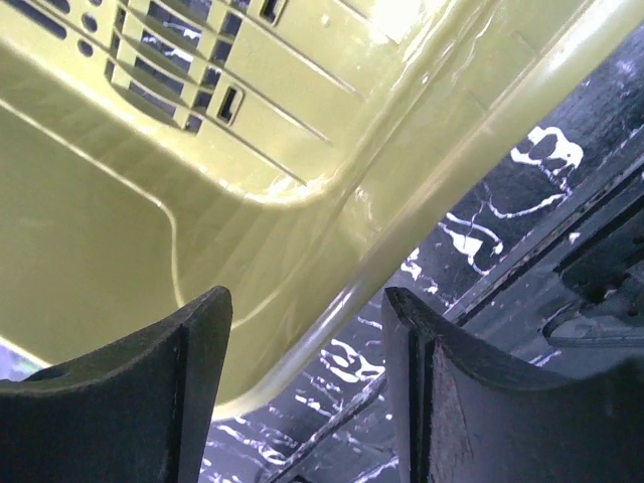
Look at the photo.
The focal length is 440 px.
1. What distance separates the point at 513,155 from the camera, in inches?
Roughly 9.5 inches.
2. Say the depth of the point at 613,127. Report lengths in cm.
It's about 22.1 centimetres away.
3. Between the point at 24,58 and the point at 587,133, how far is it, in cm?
Roughly 32.1 centimetres in a straight line.
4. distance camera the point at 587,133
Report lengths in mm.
That's 226 millimetres.
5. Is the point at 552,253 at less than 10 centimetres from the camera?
No
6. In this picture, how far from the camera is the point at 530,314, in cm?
About 30.1 centimetres.
